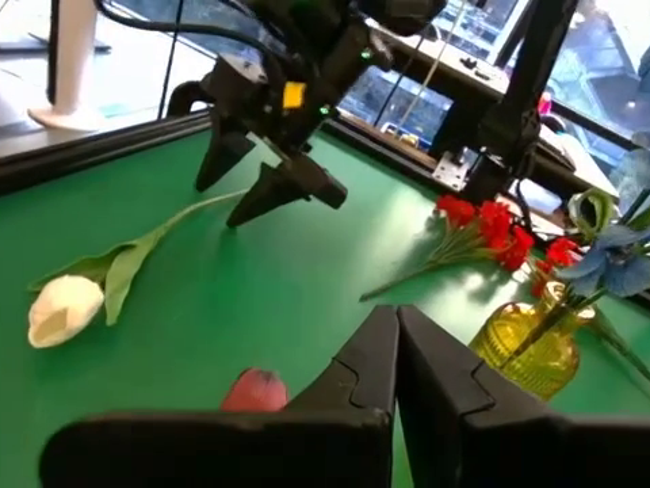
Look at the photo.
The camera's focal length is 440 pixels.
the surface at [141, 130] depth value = 0.495 metres
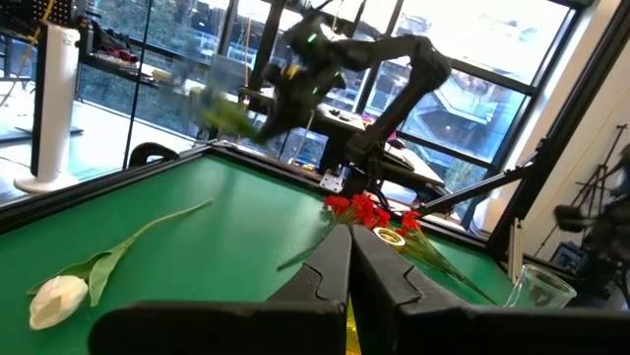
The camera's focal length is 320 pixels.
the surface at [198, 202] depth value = 0.564 metres
